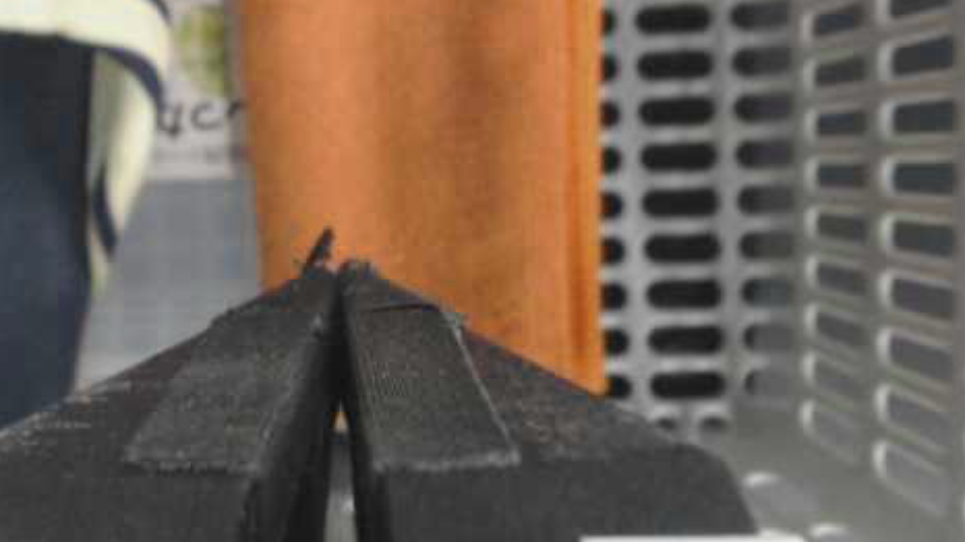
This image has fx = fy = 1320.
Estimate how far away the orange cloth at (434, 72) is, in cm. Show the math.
Actual size ≈ 9.1 cm
Edges: (237, 73), (599, 72)
Size in pixels = √((599 - 237)² + (73 - 72)²) = 362 px
Depth = focal length · actual size / size in pixels = 1320 · 9.1 / 362 = 33.2 cm
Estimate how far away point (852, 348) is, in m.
0.365
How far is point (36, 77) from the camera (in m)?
0.310
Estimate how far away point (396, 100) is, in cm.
31.3
